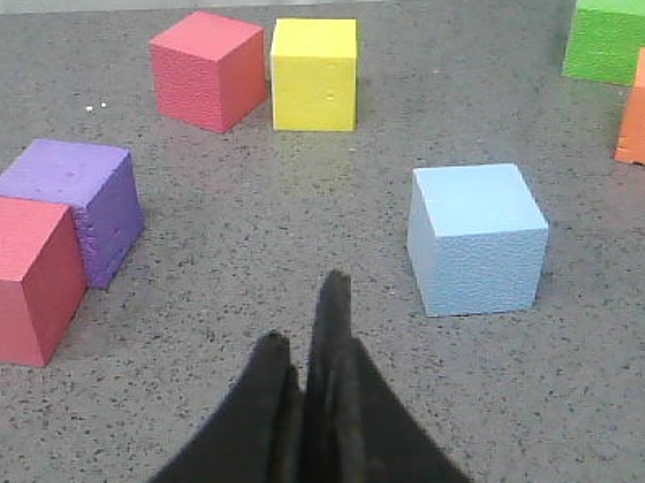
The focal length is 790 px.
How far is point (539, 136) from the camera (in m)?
0.582
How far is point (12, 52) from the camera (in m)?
0.691
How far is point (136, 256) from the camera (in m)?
0.477
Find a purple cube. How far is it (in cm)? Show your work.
Position in the image: (88, 176)
Edge pixels: (29, 145), (133, 241)
Apparent size = √((133 - 29)² + (241 - 145)²) = 142 px
Physical size ≈ 8.2 cm
Depth = focal length × physical size / apparent size = 790 × 8.2 / 142 = 45.6 cm
